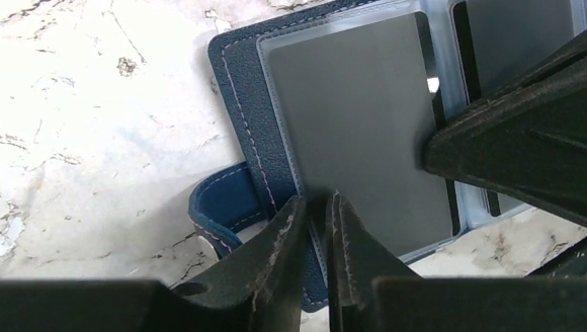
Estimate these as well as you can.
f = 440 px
- the point at (398, 43) distance to camera (inches): 6
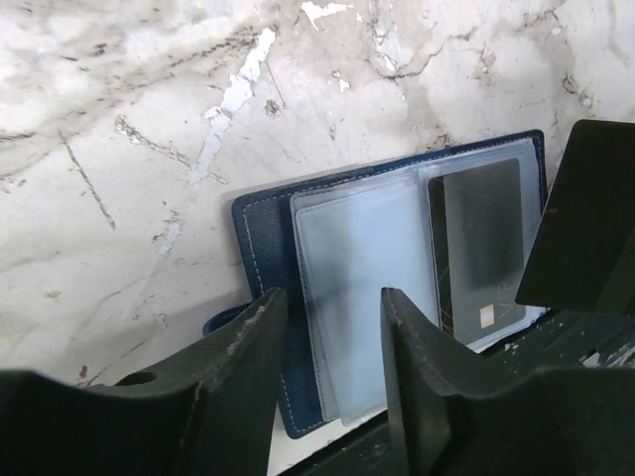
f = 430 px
- the point at (22, 39) distance to camera (inches): 5
